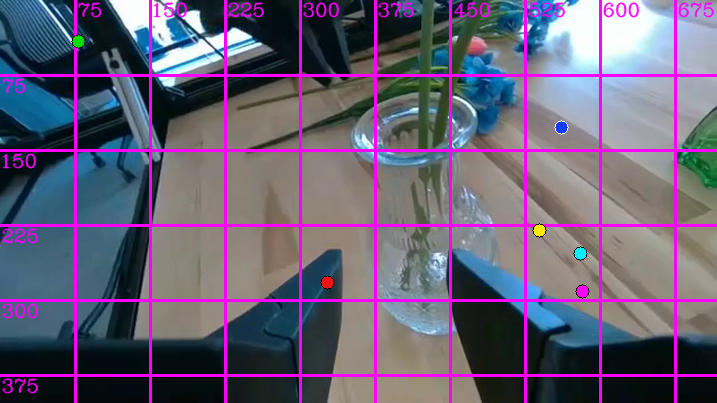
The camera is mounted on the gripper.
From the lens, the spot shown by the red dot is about 8.0 cm away.
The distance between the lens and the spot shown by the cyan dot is 23.9 cm.
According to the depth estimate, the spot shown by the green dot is 221.6 cm from the camera.
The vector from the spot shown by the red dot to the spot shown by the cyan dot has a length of 21.9 cm.
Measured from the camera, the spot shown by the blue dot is 33.6 cm away.
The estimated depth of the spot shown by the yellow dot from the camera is 25.9 cm.
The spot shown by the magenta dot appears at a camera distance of 22.1 cm.
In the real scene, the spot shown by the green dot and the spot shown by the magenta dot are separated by 294.8 cm, point to point.
